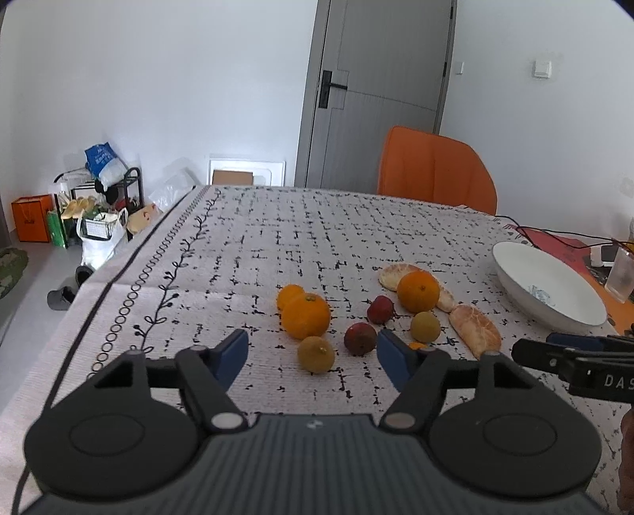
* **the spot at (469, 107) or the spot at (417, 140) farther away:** the spot at (469, 107)
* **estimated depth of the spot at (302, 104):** 1.5 m
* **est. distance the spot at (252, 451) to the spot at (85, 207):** 2.0 m
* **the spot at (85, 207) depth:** 1.4 m
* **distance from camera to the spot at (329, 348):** 0.2 m
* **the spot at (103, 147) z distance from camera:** 1.4 m
